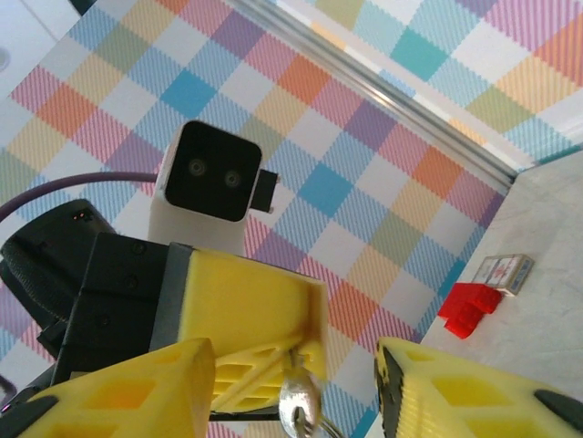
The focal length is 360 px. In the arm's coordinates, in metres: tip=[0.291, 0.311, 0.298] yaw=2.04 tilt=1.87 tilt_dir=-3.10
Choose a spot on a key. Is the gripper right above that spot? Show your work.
Key: pixel (296, 400)
Spot straight below the gripper: (292, 355)
Offset right in the picture ≈ -0.008 m
Offset up in the picture ≈ -0.002 m
Picture right, in the arm's axes = (cos(yaw), sin(yaw)) = (cos(2.04), sin(2.04)) = (-0.452, 0.892)
Picture up, in the arm's axes = (-sin(yaw), cos(yaw)) = (-0.892, -0.452)
Move = offset right × picture right + offset up × picture up = -0.008 × (-0.452, 0.892) + (-0.002) × (-0.892, -0.452) = (0.005, -0.006) m
Target = tip + move = (0.291, 0.311) + (0.005, -0.006) = (0.296, 0.305) m
Distance to move = √(0.005² + (-0.006)²) = 0.008 m
Lined up (within 0.02 m)? 0.008 < 0.02, so yes
